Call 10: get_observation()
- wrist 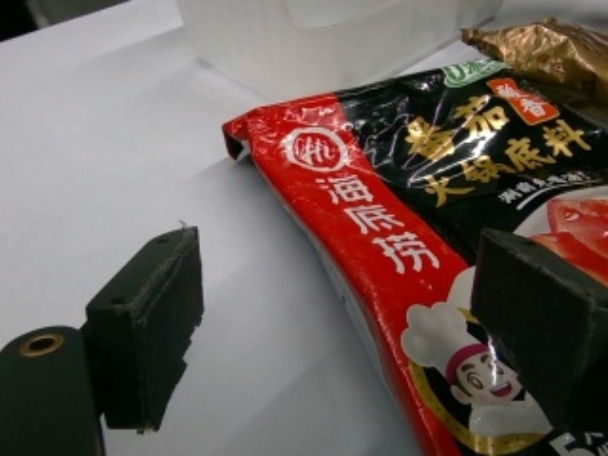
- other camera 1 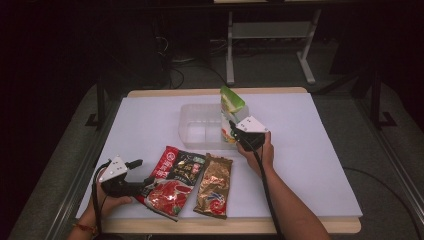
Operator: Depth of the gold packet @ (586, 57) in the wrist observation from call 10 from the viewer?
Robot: 19.1 centimetres
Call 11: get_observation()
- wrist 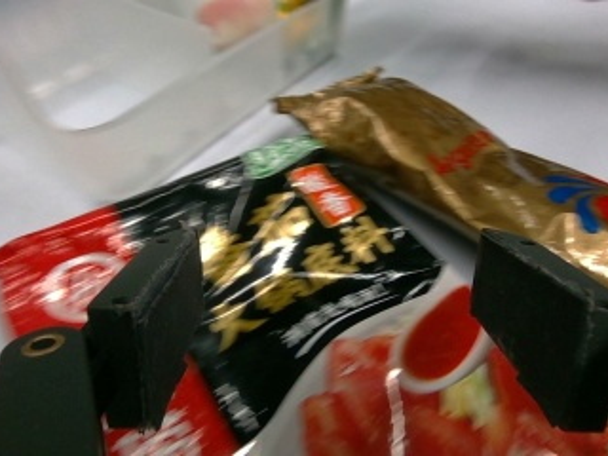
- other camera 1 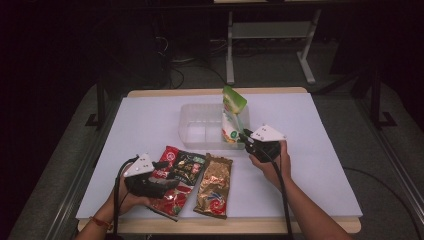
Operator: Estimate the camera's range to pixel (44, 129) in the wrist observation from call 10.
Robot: 23.9 centimetres
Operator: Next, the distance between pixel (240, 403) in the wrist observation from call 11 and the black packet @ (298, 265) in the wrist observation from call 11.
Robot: 5.4 centimetres
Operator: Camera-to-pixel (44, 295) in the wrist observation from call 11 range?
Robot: 14.1 centimetres
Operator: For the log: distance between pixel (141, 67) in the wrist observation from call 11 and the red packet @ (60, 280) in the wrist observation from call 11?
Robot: 15.1 centimetres
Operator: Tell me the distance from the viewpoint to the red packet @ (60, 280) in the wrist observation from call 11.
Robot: 14.5 centimetres
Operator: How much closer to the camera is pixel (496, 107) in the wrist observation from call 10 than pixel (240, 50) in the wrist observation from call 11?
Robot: 2.8 centimetres
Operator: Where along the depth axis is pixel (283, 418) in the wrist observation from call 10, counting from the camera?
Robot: 12.5 centimetres
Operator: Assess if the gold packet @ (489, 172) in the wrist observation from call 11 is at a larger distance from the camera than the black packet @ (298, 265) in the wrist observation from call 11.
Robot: yep
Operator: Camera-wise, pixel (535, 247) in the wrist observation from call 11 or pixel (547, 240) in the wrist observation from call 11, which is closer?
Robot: pixel (535, 247) in the wrist observation from call 11
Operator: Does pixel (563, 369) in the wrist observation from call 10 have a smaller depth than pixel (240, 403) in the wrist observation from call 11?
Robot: yep
